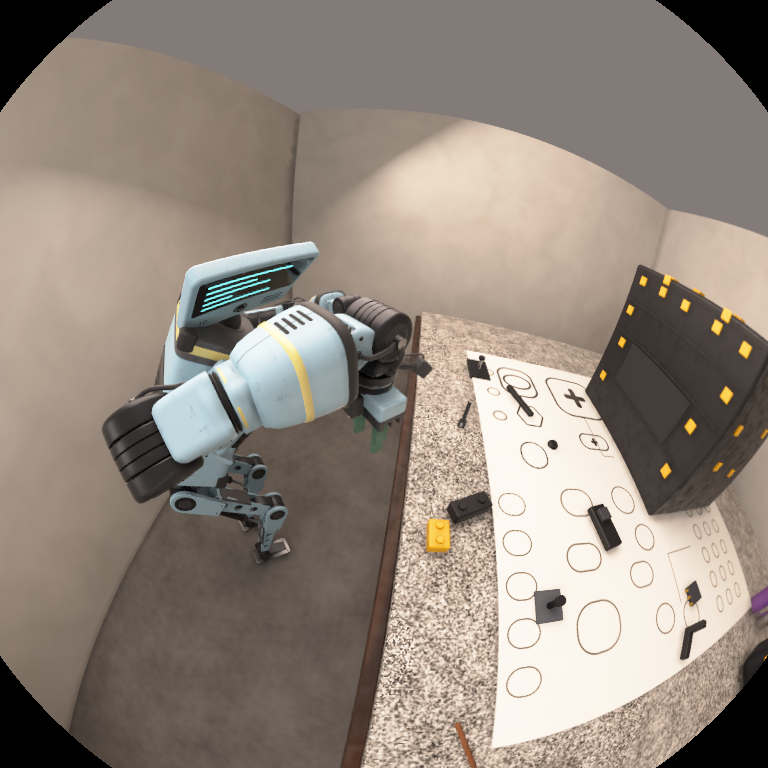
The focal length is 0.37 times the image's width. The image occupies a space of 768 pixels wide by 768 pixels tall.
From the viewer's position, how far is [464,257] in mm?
2274

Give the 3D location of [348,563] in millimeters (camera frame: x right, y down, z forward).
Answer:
(-181, 915, 1240)

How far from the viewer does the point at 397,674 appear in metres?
0.390

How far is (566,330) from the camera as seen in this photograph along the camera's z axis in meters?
2.472

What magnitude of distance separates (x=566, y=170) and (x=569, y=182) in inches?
4.51

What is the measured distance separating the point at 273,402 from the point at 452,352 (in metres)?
1.442

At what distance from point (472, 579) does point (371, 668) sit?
350mm

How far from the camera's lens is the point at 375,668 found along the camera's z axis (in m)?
0.422

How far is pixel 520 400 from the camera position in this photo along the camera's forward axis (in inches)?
48.05

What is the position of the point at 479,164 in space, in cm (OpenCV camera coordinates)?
(79.2, -182.1, 176.6)

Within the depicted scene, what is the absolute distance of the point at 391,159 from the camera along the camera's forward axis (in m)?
1.854

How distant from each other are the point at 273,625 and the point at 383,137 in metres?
3.320

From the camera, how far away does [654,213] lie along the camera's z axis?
59.72 inches

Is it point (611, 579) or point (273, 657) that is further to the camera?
point (273, 657)

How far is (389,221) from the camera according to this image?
218.6cm

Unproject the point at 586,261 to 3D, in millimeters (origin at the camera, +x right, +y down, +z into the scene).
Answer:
(1920, -1161, 2035)

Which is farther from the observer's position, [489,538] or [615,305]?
[615,305]

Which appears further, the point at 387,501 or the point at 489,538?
the point at 387,501

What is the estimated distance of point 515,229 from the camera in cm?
203.8

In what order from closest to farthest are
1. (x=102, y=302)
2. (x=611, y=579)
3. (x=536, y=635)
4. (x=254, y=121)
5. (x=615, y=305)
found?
(x=536, y=635) → (x=611, y=579) → (x=102, y=302) → (x=254, y=121) → (x=615, y=305)

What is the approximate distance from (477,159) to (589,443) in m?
2.249

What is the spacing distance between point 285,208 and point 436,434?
2369mm

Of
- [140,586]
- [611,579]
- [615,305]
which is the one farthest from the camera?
[615,305]
